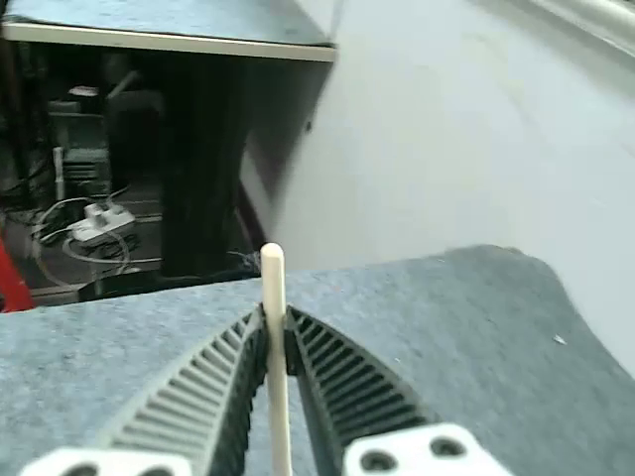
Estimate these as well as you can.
Along the camera's viewing axis, the spot at (114,367) is 0.313 m out.
In camera coordinates, the spot at (570,239) has a depth of 0.496 m.
The front-to-back separation from the spot at (490,125) back to the spot at (174,237) is 0.588 m.
